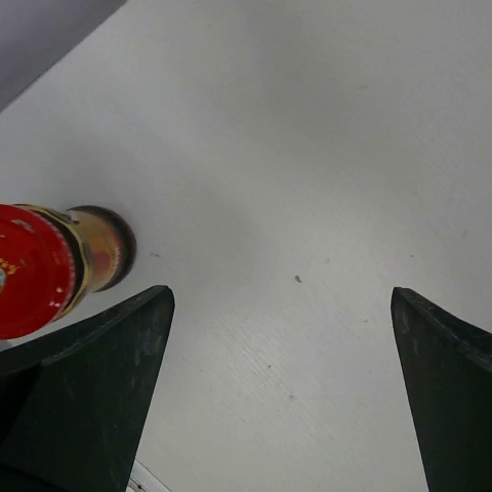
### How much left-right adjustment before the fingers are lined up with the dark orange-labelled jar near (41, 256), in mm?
115 millimetres to the left

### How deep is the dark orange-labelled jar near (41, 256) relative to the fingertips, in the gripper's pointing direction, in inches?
about 1.4 inches

